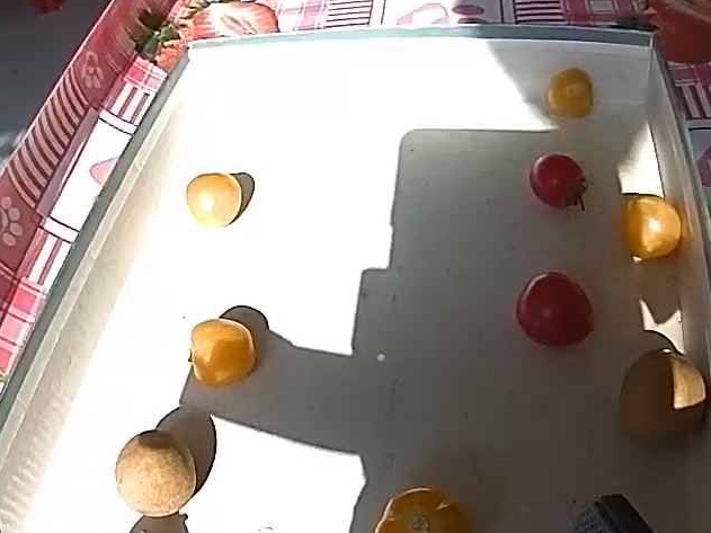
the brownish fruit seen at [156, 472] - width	2.4 cm
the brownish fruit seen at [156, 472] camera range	18.7 cm
